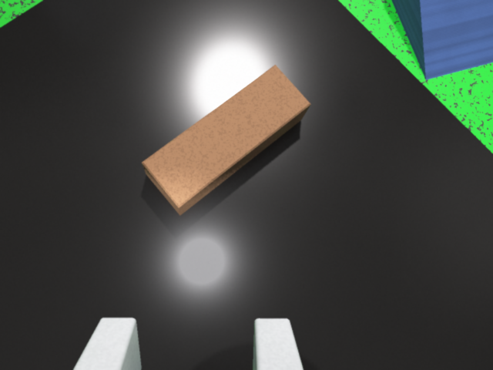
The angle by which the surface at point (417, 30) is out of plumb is 0 deg.
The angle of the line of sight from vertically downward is 15 deg.
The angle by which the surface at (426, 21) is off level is 30 deg.
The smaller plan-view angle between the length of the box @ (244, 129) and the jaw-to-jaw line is 41 deg.
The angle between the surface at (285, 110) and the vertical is 90 deg.
